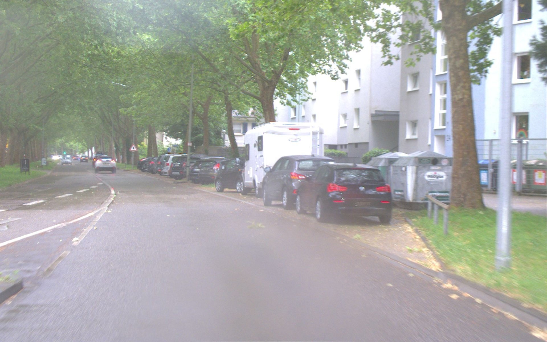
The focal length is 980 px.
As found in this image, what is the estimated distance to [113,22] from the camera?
45480 mm

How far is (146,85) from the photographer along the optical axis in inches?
3147

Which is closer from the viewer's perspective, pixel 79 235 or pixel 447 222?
pixel 79 235

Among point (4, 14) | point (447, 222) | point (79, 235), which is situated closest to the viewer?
point (79, 235)

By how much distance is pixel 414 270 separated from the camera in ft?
42.5

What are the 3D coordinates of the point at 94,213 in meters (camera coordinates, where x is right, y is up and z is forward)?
(-4.36, -1.12, 24.09)

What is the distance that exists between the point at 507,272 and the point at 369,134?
57.7 meters

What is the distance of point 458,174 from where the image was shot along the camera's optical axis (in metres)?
26.1

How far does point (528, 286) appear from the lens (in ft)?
33.2

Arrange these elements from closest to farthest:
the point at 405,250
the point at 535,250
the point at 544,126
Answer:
the point at 535,250 → the point at 405,250 → the point at 544,126

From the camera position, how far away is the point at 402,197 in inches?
1067

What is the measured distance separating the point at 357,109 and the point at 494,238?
184ft

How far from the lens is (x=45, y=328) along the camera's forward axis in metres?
8.27

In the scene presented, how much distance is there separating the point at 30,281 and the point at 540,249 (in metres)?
7.28

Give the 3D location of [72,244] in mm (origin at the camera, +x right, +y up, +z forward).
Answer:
(-3258, -1247, 15936)

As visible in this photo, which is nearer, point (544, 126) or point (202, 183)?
point (544, 126)

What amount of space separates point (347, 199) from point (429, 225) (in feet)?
9.54

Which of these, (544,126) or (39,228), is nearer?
(39,228)

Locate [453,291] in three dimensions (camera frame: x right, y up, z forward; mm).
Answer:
(2063, -1397, 11098)

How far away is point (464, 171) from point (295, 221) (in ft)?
14.5

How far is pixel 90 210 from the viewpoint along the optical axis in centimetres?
2503

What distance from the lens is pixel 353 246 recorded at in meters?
16.3

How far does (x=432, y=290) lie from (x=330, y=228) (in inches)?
371
